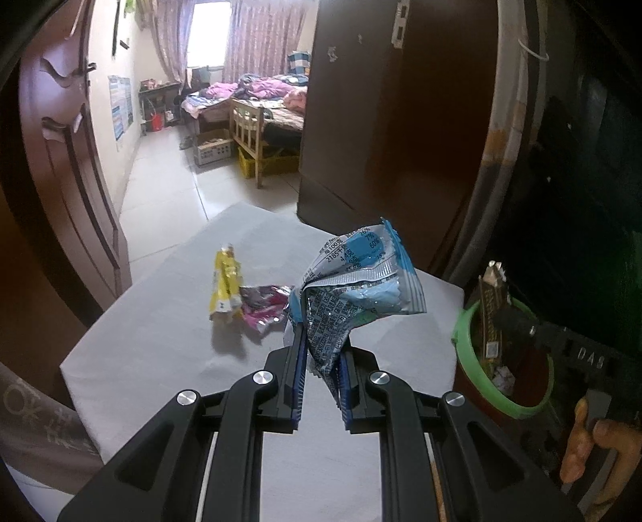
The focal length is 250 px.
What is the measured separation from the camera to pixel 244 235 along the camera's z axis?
46.5 cm

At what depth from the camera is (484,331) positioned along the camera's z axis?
172 mm

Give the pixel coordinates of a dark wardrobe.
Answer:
(380,121)

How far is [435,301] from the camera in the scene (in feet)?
1.341

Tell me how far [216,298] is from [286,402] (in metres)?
0.269

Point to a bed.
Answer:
(257, 105)

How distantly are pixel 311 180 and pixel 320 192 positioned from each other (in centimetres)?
9.1

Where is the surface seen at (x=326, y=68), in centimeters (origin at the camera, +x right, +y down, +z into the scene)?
(1.2, -78.5, 71.9)

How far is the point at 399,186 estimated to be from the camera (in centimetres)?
53.6

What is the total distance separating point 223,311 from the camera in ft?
0.961

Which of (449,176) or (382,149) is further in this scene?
(382,149)

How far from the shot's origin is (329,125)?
84.5 centimetres

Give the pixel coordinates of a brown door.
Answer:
(68, 181)

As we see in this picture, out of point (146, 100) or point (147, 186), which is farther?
point (146, 100)

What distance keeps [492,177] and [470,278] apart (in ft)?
0.761

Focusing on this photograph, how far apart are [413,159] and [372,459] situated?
54.2 cm

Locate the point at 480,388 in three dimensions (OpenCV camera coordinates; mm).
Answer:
(231, 171, 279)

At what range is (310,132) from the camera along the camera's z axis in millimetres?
965

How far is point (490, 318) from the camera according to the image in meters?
0.168

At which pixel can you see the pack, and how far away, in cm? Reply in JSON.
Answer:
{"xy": [492, 305], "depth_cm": 16.8}

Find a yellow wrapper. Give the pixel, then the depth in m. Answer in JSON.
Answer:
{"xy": [225, 285], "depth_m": 0.316}

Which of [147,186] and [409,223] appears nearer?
[409,223]

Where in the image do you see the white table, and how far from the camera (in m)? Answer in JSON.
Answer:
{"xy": [160, 361], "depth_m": 0.263}
